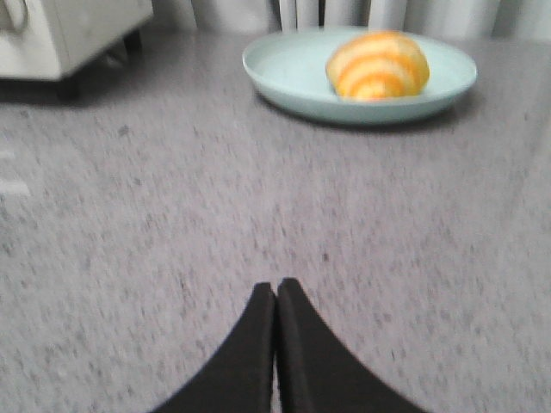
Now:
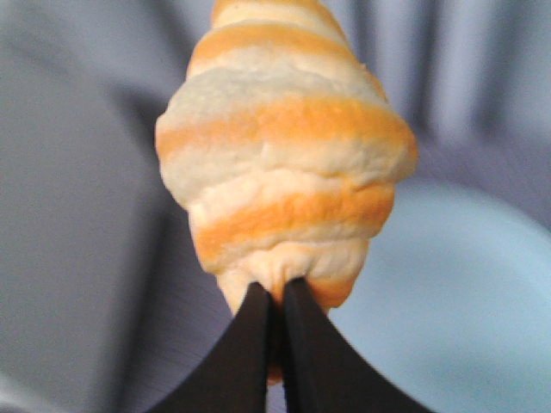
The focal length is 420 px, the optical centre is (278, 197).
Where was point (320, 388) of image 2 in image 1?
on the gripper
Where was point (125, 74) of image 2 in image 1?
out of view
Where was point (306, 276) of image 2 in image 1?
moved
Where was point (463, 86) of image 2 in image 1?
out of view
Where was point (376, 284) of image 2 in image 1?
[306, 73]
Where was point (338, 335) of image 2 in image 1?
on the gripper
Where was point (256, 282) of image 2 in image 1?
moved
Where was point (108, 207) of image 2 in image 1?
out of view
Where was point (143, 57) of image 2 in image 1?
out of view
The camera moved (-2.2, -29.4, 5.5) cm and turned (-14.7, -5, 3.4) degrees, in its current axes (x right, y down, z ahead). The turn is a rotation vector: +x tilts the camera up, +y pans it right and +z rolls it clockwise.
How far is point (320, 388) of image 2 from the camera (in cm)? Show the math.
In image 1: it moves with the camera, so can't triangulate
Depth ≈ 6.6 cm
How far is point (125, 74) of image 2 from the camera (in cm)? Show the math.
In image 1: out of view, so can't triangulate
Depth ≈ 36.9 cm
